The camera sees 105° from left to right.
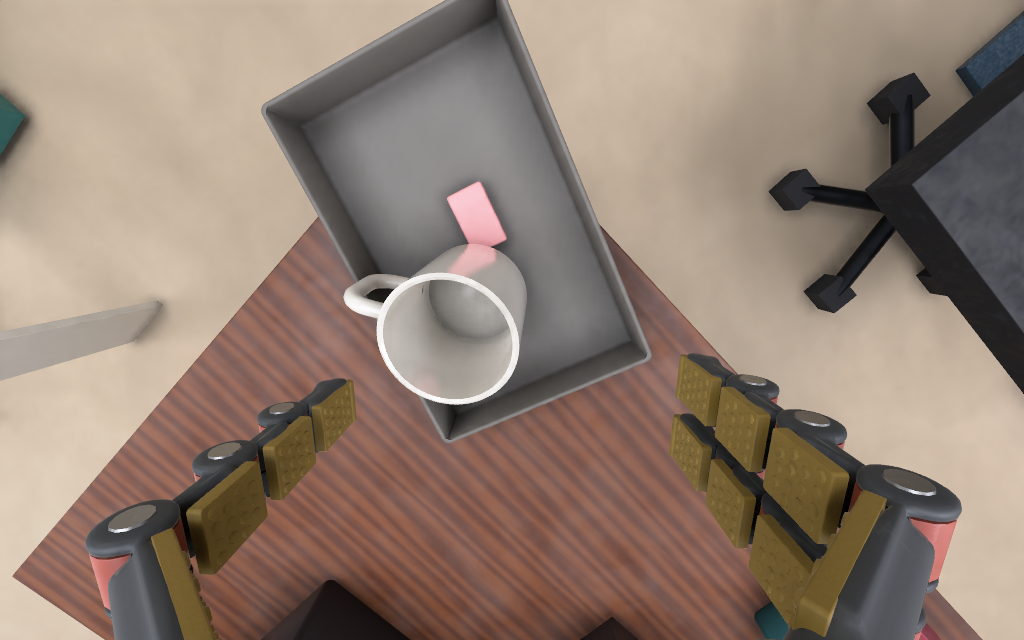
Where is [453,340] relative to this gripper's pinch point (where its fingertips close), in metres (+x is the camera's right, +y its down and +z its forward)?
(-0.049, -0.017, 0.166)

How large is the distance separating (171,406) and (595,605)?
0.468 meters

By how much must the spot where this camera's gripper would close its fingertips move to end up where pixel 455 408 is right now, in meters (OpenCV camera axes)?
(-0.052, 0.047, 0.198)

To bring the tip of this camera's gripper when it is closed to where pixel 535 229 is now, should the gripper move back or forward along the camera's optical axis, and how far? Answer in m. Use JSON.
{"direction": "forward", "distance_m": 0.160}

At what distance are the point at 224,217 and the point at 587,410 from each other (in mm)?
1178

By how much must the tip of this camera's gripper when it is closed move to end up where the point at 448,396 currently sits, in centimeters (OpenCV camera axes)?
(-4.3, 1.7, 9.8)

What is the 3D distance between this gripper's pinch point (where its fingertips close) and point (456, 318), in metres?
0.181

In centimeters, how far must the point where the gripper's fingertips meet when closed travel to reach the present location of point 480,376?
11.8

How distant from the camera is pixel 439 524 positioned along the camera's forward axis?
39.9 cm

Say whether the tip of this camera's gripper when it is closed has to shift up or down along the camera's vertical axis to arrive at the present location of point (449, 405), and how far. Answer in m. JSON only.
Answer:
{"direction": "down", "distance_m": 0.044}

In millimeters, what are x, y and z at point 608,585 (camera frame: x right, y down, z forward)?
(100, 275, 411)

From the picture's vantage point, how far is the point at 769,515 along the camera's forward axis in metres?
0.107

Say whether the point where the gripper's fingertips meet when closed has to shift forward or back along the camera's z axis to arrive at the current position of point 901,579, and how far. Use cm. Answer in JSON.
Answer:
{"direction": "back", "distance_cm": 10.3}

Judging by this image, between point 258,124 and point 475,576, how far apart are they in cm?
116.9

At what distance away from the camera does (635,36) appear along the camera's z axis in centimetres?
96.0

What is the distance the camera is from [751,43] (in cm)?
95.7

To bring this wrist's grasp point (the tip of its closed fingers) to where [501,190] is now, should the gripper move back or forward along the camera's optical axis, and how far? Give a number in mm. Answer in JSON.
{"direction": "forward", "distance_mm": 154}

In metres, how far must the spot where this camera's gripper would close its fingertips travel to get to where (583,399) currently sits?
0.213

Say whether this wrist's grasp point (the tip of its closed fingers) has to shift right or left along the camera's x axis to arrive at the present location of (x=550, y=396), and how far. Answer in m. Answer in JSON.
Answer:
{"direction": "right", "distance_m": 0.030}

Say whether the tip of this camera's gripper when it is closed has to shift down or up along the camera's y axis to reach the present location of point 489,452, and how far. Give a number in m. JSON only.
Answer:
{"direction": "down", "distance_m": 0.093}
